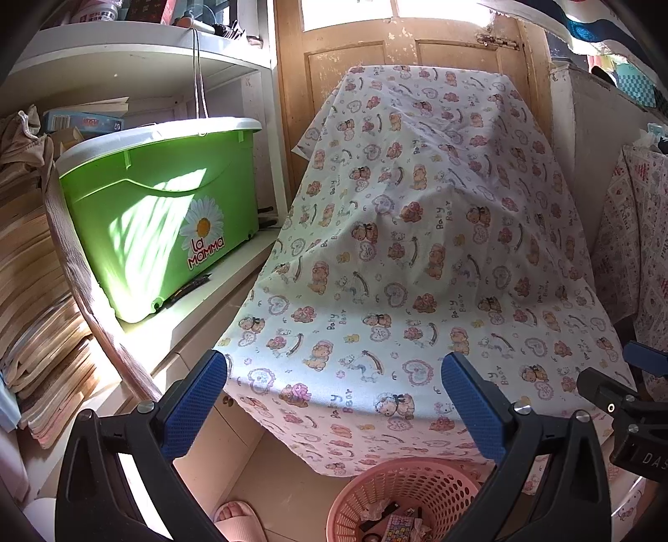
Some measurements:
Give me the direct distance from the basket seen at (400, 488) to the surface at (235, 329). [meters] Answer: 0.445 m or so.
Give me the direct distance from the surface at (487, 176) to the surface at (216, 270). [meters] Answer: 0.506 m or so.
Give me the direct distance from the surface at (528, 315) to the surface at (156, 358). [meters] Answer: 0.535 m or so.
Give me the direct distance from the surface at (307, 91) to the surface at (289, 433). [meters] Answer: 0.807 m or so.
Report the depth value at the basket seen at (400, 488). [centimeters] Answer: Close to 37.1 cm.
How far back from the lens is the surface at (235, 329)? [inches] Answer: Depth: 12.9 in.
